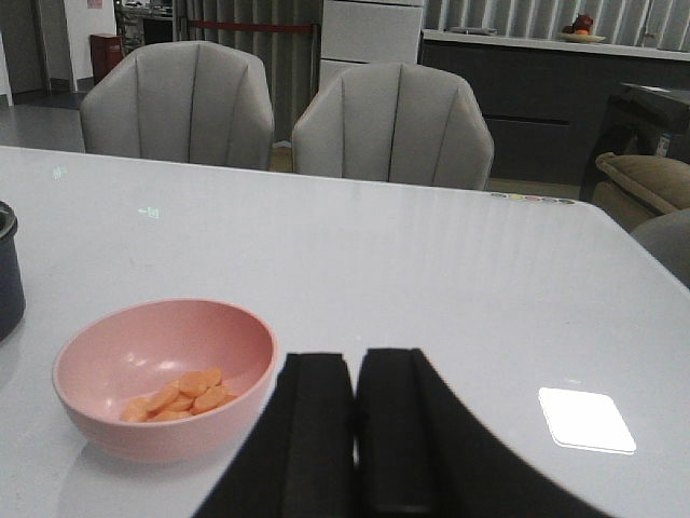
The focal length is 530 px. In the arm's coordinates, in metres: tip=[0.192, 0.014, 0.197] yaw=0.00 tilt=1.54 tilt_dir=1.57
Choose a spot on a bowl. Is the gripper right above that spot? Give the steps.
Bowl: pixel (140, 348)
Spot straight below the gripper: (355, 392)
Gap right in the image ≈ -0.140 m
Gap up in the image ≈ 0.215 m
Image right, in the arm's axes = (cos(yaw), sin(yaw)) = (cos(0.00), sin(0.00)) = (1.000, 0.000)
Image up, in the arm's axes = (-sin(yaw), cos(yaw)) = (0.000, 1.000)
Move = gap right × image right + gap up × image up = -0.140 × (1.000, 0.000) + 0.215 × (0.000, 1.000) = (-0.140, 0.215) m
New position = tip + move = (0.192, 0.014) + (-0.140, 0.215) = (0.052, 0.229) m
Distance to move = √((-0.140)² + 0.215²) = 0.257 m
Lined up (within 0.02 m)? 0.257 ≥ 0.02, so no
